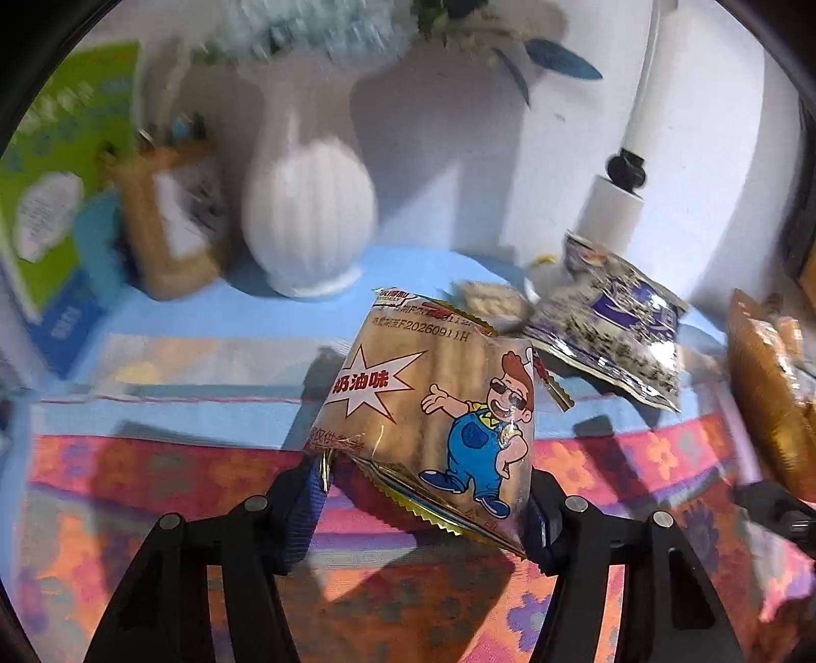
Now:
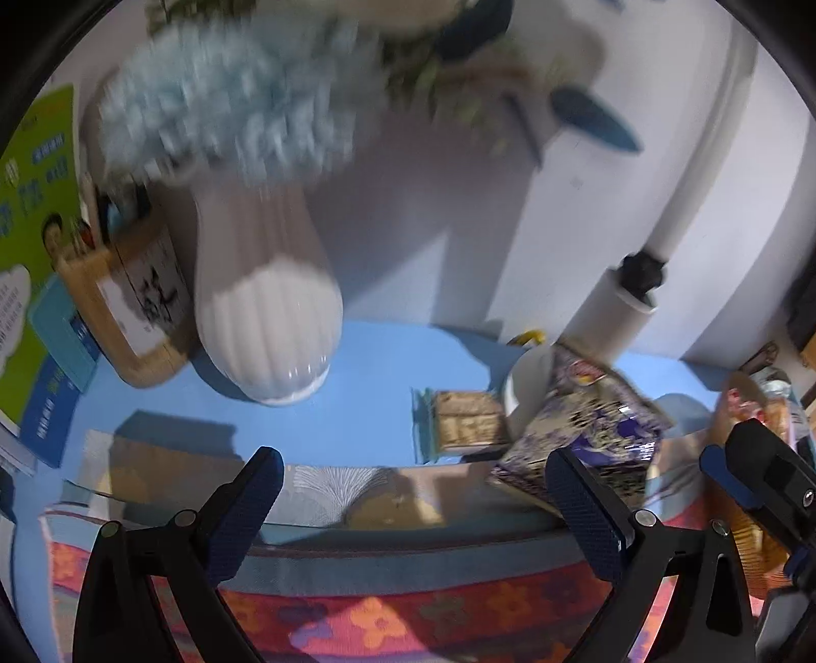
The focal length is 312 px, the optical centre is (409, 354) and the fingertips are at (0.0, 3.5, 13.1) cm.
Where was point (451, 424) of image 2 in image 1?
[479, 302]
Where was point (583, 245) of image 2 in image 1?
[575, 170]
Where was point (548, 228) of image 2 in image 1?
[543, 157]
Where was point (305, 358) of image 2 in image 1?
[344, 244]
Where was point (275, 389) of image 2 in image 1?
[313, 274]
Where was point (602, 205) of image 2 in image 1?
[585, 136]
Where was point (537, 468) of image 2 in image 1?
[568, 325]
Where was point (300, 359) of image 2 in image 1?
[340, 245]
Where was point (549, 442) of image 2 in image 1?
[574, 303]
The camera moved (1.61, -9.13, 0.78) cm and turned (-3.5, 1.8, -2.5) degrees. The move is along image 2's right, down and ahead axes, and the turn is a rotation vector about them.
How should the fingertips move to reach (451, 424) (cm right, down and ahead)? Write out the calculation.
Same point in image 1: (479, 302)
Lens distortion: small
Corrected for the turn = (479, 302) rotated by (3.5, -1.8, 2.5) degrees = (472, 286)
Disparity in y = 286 - 424 = -138 px
Pixels from centre = 286 - 354 = -68 px
Depth = (focal length · move down - pixels from centre · move ahead) / disparity = (312 · (-9.13) - (-68) · 0.78) / (-138) = (-2848.56 - (-53.04)) / (-138) = -2795.52 / (-138) = 20.3 cm
Right of the camera ≈ 2.8 cm
Down from the camera ≈ 4.7 cm
From the fingertips = (right, down, depth) - fingertips = (2.8, 4.7, 20.3) - (0.0, 3.5, 13.1) = (2.8, 1.2, 7.2) cm
Between the fingers? no
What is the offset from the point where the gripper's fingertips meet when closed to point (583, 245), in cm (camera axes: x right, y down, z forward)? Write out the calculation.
Same point in image 1: (575, 170)
Lens distortion: too large to triangulate
Estimated depth ≈ 21.4 cm
Right of the camera ≈ 14.2 cm
Down from the camera ≈ -8.9 cm
From the fingertips = (right, down, depth) - fingertips = (14.2, -8.9, 21.4) - (0.0, 3.5, 13.1) = (14.2, -12.4, 8.3) cm
Between the fingers? no
